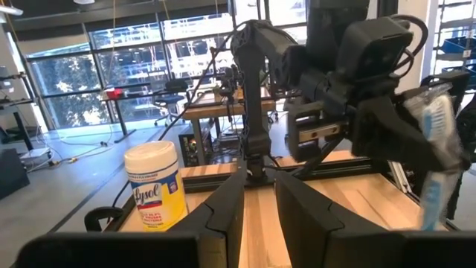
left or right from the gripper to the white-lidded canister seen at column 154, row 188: left
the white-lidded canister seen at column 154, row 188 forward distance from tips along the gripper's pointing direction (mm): 319
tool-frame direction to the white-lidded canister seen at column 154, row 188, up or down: down
